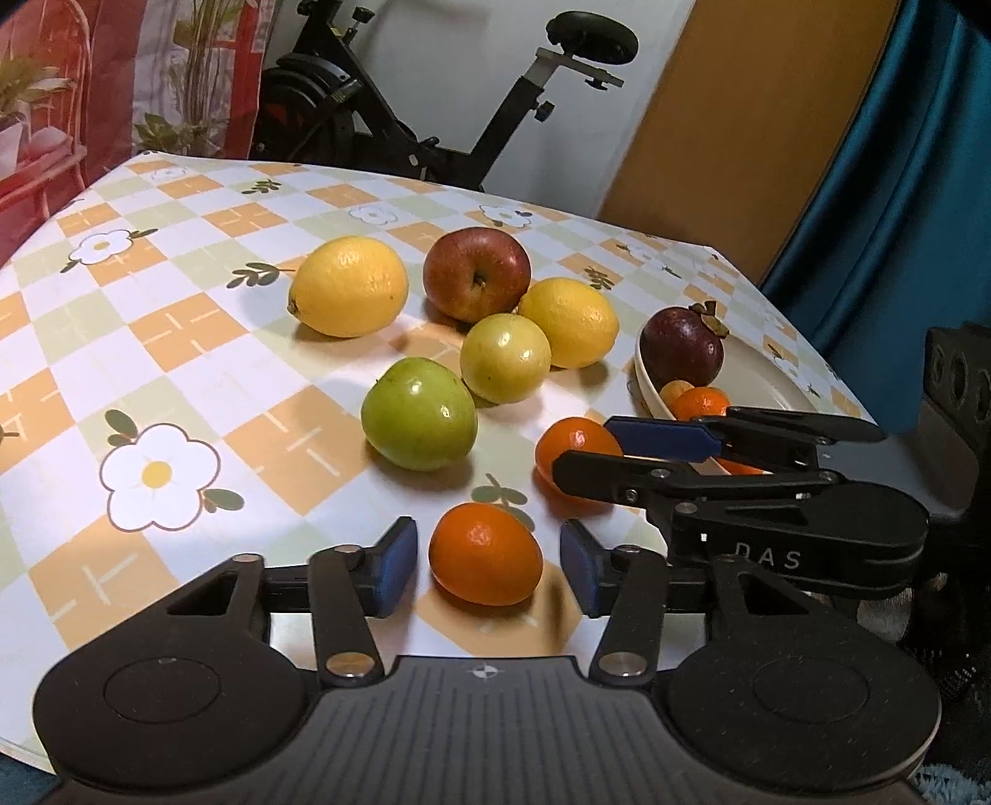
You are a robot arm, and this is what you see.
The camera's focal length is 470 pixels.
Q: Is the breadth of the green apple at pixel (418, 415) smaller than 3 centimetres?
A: no
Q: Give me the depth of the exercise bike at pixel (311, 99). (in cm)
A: 84.4 centimetres, roughly.
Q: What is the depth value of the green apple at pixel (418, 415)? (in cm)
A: Close to 16.8 centimetres.
